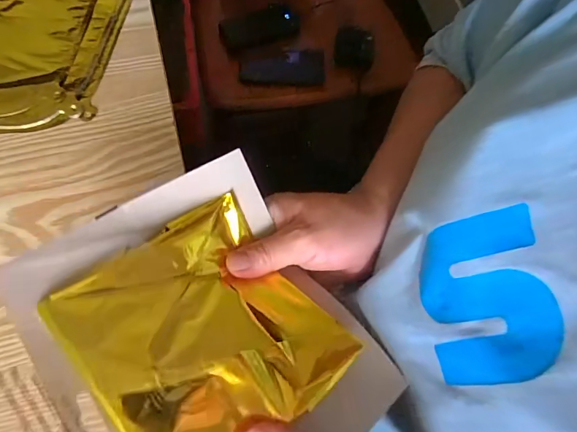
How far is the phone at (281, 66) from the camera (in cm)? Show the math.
Edges: (239, 68), (324, 68)
Physical size parallel to the image plane ~ 17.5 cm
Apparent size = 324 - 239 = 85 px
Focal length ~ 410 px
Depth = focal length * physical size / apparent size = 410 * 17.5 / 85 = 84.4 cm
